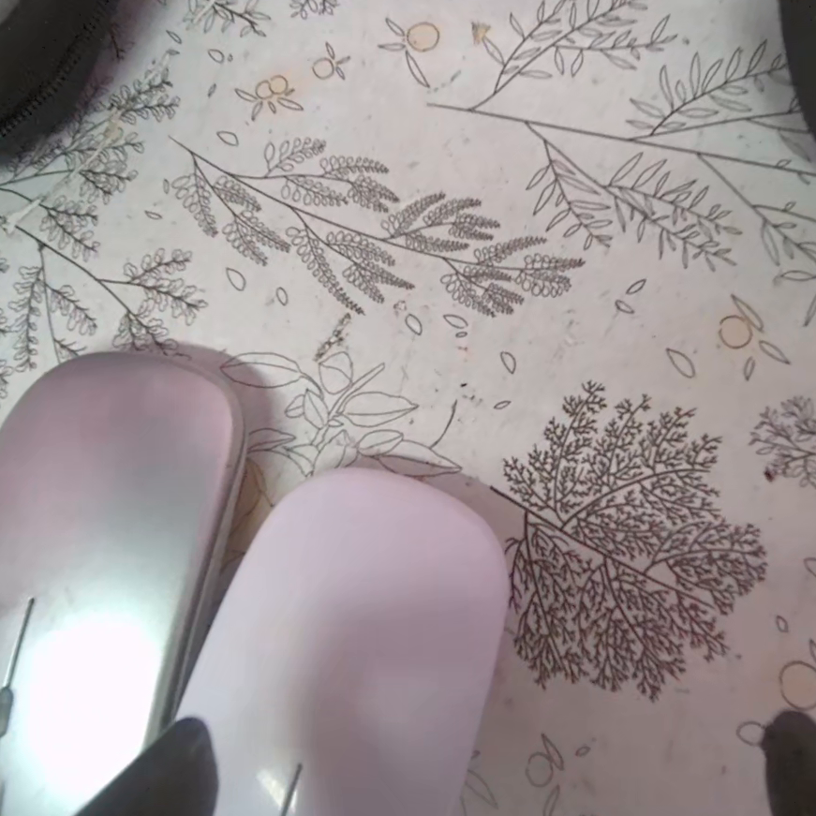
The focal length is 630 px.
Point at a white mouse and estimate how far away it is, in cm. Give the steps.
Pixel: (339, 684)
Endpoints: (185, 694), (465, 771)
Span in the image = √((465 − 185)² + (771 − 694)²) = 290 px
True span ≈ 5.7 cm
Distance from the camera = focal length × true span ÷ span in the image = 630 × 5.7 ÷ 290 = 12.4 cm
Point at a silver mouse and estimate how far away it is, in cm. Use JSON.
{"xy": [70, 606], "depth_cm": 13.0}
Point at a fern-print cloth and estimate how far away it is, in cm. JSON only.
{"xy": [433, 165], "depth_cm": 16.3}
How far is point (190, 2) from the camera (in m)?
0.18
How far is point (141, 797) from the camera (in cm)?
7.8
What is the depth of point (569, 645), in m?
0.14
